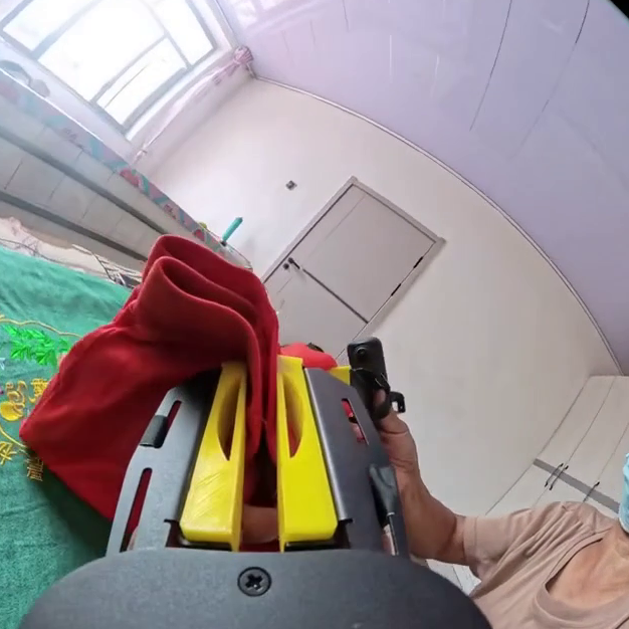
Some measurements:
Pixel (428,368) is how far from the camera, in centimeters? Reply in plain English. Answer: Pixel (428,368) sits 250.5 cm from the camera.
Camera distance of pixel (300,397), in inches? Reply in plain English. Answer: Pixel (300,397) has a depth from the camera of 3.8 in.
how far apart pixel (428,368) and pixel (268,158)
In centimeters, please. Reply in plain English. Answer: Measured point to point, pixel (428,368) and pixel (268,158) are 282.7 cm apart.
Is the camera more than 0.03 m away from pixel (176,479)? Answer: Yes.
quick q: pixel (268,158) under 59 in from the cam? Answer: No.
